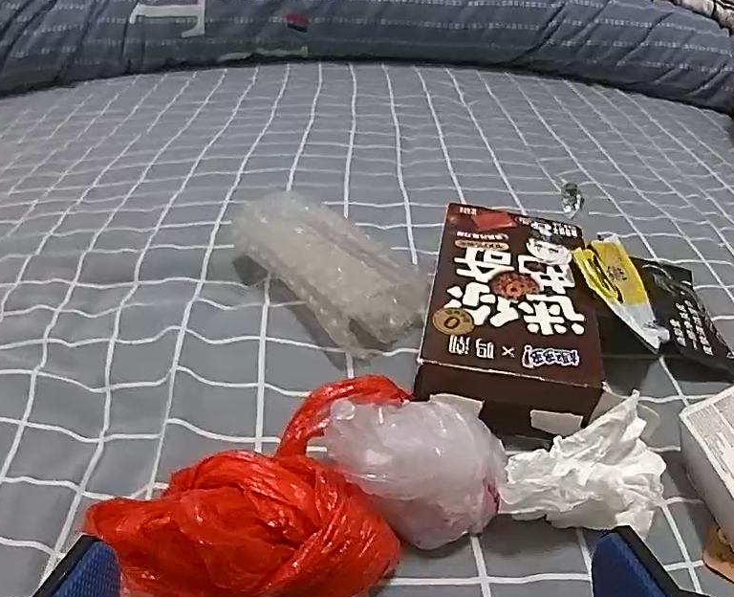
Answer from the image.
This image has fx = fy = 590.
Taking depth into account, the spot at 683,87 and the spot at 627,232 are 60.8 centimeters apart.
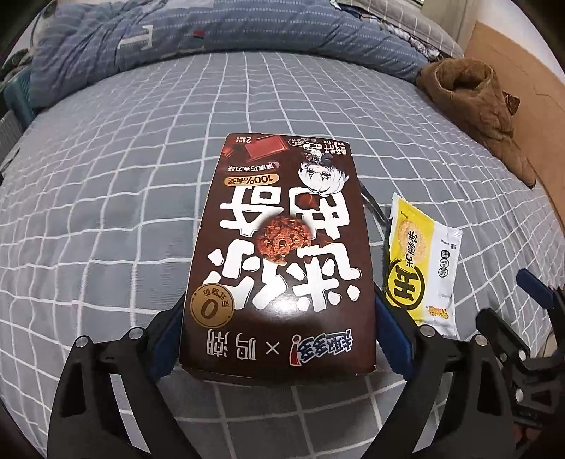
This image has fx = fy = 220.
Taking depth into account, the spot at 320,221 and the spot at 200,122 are 22.0 centimeters apart.
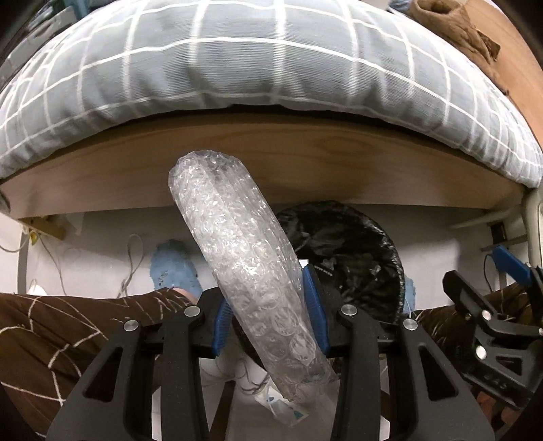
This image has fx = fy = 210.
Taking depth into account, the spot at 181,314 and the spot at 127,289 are 56.7 centimeters apart.
